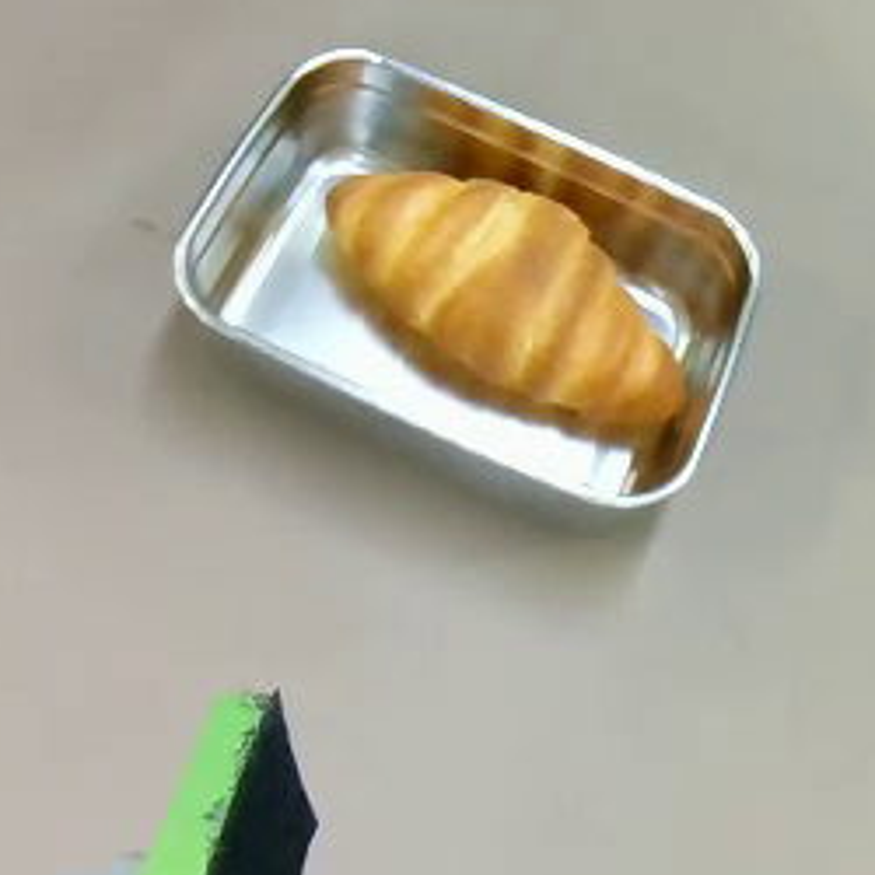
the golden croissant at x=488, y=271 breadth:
7.2 cm.
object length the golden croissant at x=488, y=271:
12.7 cm.
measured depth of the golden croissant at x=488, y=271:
43.7 cm.
